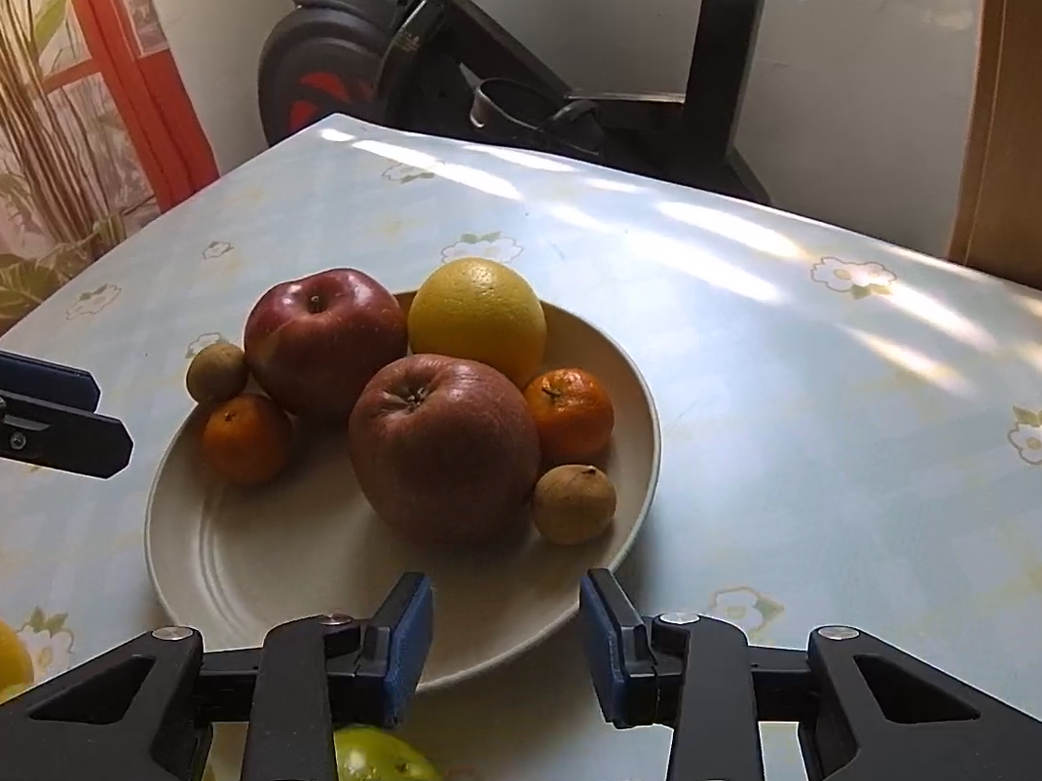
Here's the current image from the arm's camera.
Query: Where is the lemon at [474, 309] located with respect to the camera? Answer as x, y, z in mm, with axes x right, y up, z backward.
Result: -11, 41, -274
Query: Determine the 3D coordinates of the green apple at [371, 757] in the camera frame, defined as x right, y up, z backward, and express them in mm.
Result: -33, -84, -165
